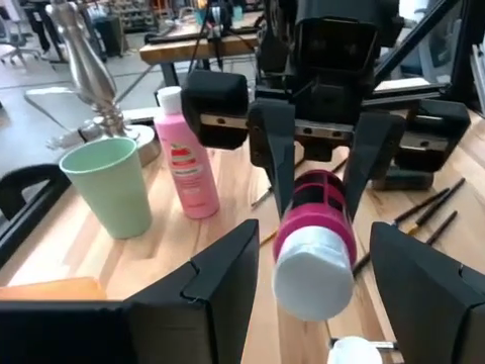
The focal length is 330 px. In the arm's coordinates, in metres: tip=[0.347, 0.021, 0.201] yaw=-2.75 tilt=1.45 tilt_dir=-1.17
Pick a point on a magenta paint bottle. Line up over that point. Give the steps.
Magenta paint bottle: pixel (315, 246)
Where the gripper would land: (317, 242)
Error right in the image ~ 0.000 m
Error up in the image ~ -0.003 m
Image right, in the arm's axes = (cos(yaw), sin(yaw)) = (cos(-2.75), sin(-2.75)) = (-0.924, -0.382)
Image up, in the arm's axes = (-sin(yaw), cos(yaw)) = (0.382, -0.924)
Move = error right * image right + error up * image up = 0.000 * (-0.924, -0.382) + (-0.003) * (0.382, -0.924) = (-0.001, 0.003) m
Target = tip + move = (0.347, 0.021) + (-0.001, 0.003) = (0.346, 0.024) m
Length of the move = sqrt((-0.001)**2 + 0.003**2) = 0.003 m
Lined up before the move (within 0.02 m)? 0.003 < 0.02, so yes
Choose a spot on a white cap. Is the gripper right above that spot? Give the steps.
White cap: pixel (312, 272)
Where the gripper would land: (317, 242)
Error right in the image ~ -0.003 m
Error up in the image ~ -0.007 m
Image right, in the arm's axes = (cos(yaw), sin(yaw)) = (cos(-2.75), sin(-2.75)) = (-0.924, -0.382)
Image up, in the arm's axes = (-sin(yaw), cos(yaw)) = (0.382, -0.924)
Move = error right * image right + error up * image up = -0.003 * (-0.924, -0.382) + (-0.007) * (0.382, -0.924) = (0.000, 0.008) m
Target = tip + move = (0.347, 0.021) + (0.000, 0.008) = (0.347, 0.029) m
Length of the move = sqrt(0.000**2 + 0.008**2) = 0.008 m
Lined up (within 0.02 m)? 0.008 < 0.02, so yes
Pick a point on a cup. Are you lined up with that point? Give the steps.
Cup: pixel (110, 172)
Where the gripper would land: (317, 242)
Error right in the image ~ -0.209 m
Error up in the image ~ 0.230 m
Image right, in the arm's axes = (cos(yaw), sin(yaw)) = (cos(-2.75), sin(-2.75)) = (-0.924, -0.382)
Image up, in the arm's axes = (-sin(yaw), cos(yaw)) = (0.382, -0.924)
Move = error right * image right + error up * image up = -0.209 * (-0.924, -0.382) + 0.230 * (0.382, -0.924) = (0.281, -0.133) m
Target = tip + move = (0.347, 0.021) + (0.281, -0.133) = (0.628, -0.112) m
Length of the move = sqrt(0.281**2 + (-0.133)**2) = 0.311 m
Lined up (within 0.02 m)? 0.311 >= 0.02, so no
